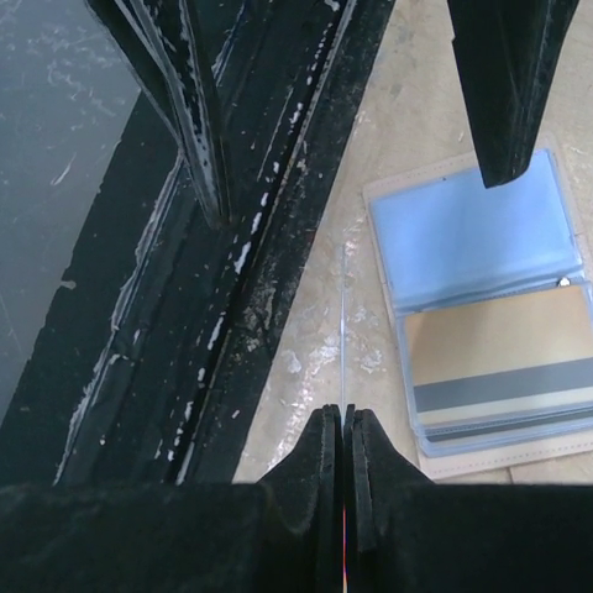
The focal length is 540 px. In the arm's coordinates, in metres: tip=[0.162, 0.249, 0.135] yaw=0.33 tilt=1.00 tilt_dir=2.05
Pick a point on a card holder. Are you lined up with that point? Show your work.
Card holder: at (515, 382)
Spot straight below the gripper: (403, 436)
Gap right in the image ≈ 0.055 m
Gap up in the image ≈ 0.024 m
Image right, in the arm's axes = (cos(yaw), sin(yaw)) = (cos(0.33), sin(0.33)) = (0.946, 0.324)
Image up, in the arm's axes = (-sin(yaw), cos(yaw)) = (-0.324, 0.946)
Move = gap right · image right + gap up · image up = 0.055 · (0.946, 0.324) + 0.024 · (-0.324, 0.946) = (0.044, 0.041) m
Goal = tip + move = (0.162, 0.249) + (0.044, 0.041) = (0.206, 0.290) m
Length of the move = √(0.044² + 0.041²) = 0.060 m
Lined up (within 0.02 m)? 0.060 ≥ 0.02, so no
